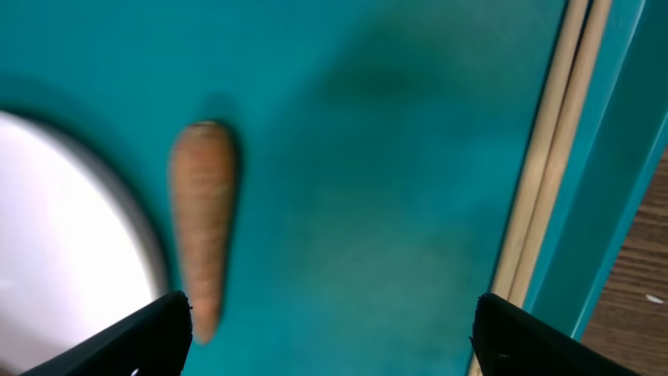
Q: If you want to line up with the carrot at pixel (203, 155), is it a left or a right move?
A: Left.
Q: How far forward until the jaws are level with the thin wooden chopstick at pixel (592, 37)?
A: Roughly 6.2cm.
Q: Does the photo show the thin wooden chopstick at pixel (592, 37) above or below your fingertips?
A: Above.
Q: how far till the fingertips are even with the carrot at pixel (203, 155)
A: Roughly 6.6cm.
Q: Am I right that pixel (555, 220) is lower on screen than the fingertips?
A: No.
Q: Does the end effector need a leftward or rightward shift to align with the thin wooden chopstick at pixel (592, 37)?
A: Right.
